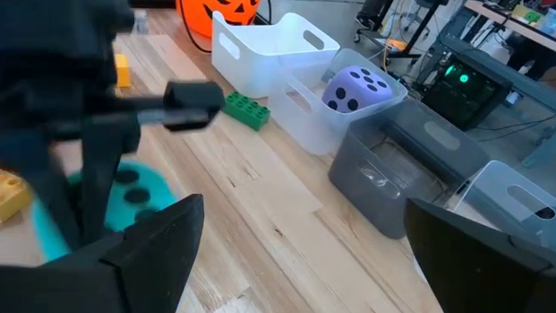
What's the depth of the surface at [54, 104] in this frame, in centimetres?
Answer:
It's about 14.9 centimetres away.
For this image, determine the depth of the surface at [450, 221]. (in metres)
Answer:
The depth is 0.083 metres.
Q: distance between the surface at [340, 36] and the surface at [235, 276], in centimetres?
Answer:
It's about 351.1 centimetres.
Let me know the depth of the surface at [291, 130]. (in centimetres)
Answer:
42.1 centimetres from the camera.
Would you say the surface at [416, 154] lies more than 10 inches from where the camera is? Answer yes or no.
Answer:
yes
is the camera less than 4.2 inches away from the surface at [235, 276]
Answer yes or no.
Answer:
no
